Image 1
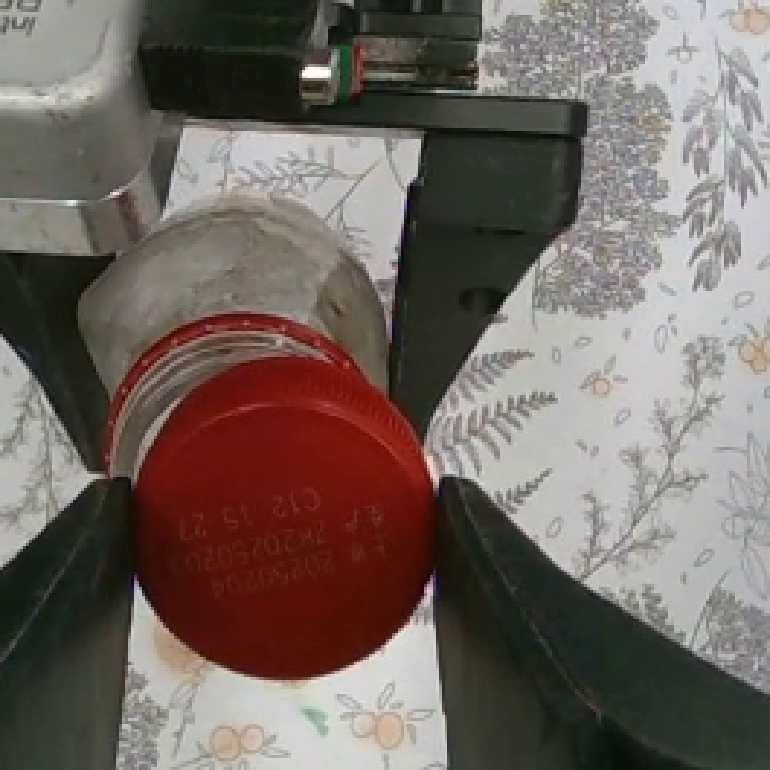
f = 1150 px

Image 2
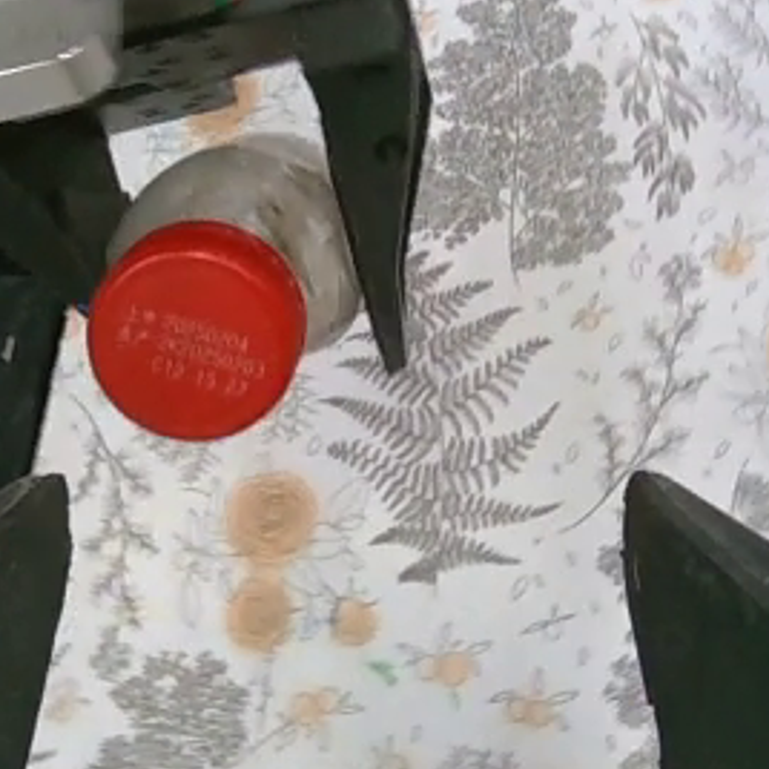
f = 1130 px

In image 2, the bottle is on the left.
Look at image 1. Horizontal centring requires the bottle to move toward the right.
